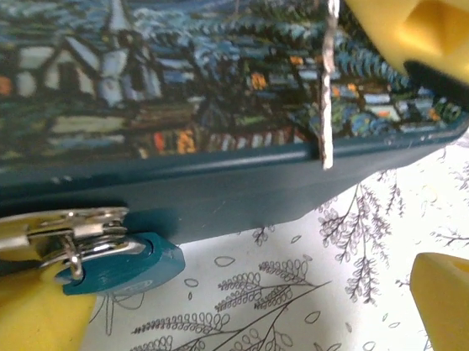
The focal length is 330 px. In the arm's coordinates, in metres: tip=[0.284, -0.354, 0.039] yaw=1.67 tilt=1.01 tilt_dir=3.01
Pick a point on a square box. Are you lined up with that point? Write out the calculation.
Square box: pixel (186, 74)
Spot straight below the gripper: (230, 281)
Error right in the picture ~ -0.030 m
Error up in the picture ~ 0.020 m
Picture right, in the arm's axes = (cos(yaw), sin(yaw)) = (cos(1.67), sin(1.67)) = (-0.099, 0.995)
Picture up, in the arm's axes = (-sin(yaw), cos(yaw)) = (-0.995, -0.099)
Move = error right * picture right + error up * picture up = -0.030 * (-0.099, 0.995) + 0.020 * (-0.995, -0.099) = (-0.017, -0.032) m
New position = tip + move = (0.284, -0.354) + (-0.017, -0.032) = (0.267, -0.386) m
Distance to move = sqrt((-0.017)**2 + (-0.032)**2) = 0.036 m
Lined up (within 0.02 m)? 0.036 >= 0.02, so no
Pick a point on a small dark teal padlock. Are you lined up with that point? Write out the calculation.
Small dark teal padlock: pixel (125, 265)
Spot straight below the gripper: (230, 281)
Error right in the picture ~ -0.035 m
Error up in the picture ~ -0.003 m
Picture right, in the arm's axes = (cos(yaw), sin(yaw)) = (cos(1.67), sin(1.67)) = (-0.099, 0.995)
Picture up, in the arm's axes = (-sin(yaw), cos(yaw)) = (-0.995, -0.099)
Move = error right * picture right + error up * picture up = -0.035 * (-0.099, 0.995) + (-0.003) * (-0.995, -0.099) = (0.006, -0.035) m
New position = tip + move = (0.284, -0.354) + (0.006, -0.035) = (0.290, -0.389) m
Distance to move = sqrt(0.006**2 + (-0.035)**2) = 0.036 m
Lined up (within 0.02 m)? 0.036 >= 0.02, so no
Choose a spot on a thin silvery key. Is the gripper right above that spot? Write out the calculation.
Thin silvery key: pixel (329, 74)
Spot straight below the gripper: (230, 281)
Error right in the picture ~ -0.004 m
Error up in the picture ~ 0.026 m
Picture right, in the arm's axes = (cos(yaw), sin(yaw)) = (cos(1.67), sin(1.67)) = (-0.099, 0.995)
Picture up, in the arm's axes = (-sin(yaw), cos(yaw)) = (-0.995, -0.099)
Move = error right * picture right + error up * picture up = -0.004 * (-0.099, 0.995) + 0.026 * (-0.995, -0.099) = (-0.025, -0.007) m
New position = tip + move = (0.284, -0.354) + (-0.025, -0.007) = (0.259, -0.361) m
Distance to move = sqrt((-0.025)**2 + (-0.007)**2) = 0.026 m
Lined up (within 0.02 m)? 0.026 >= 0.02, so no
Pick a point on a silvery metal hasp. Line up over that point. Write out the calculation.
Silvery metal hasp: pixel (51, 229)
Spot straight below the gripper: (230, 281)
Error right in the picture ~ -0.048 m
Error up in the picture ~ -0.001 m
Picture right, in the arm's axes = (cos(yaw), sin(yaw)) = (cos(1.67), sin(1.67)) = (-0.099, 0.995)
Picture up, in the arm's axes = (-sin(yaw), cos(yaw)) = (-0.995, -0.099)
Move = error right * picture right + error up * picture up = -0.048 * (-0.099, 0.995) + (-0.001) * (-0.995, -0.099) = (0.006, -0.048) m
New position = tip + move = (0.284, -0.354) + (0.006, -0.048) = (0.290, -0.402) m
Distance to move = sqrt(0.006**2 + (-0.048)**2) = 0.048 m
Lined up already (within 0.02 m)? 0.048 >= 0.02, so no
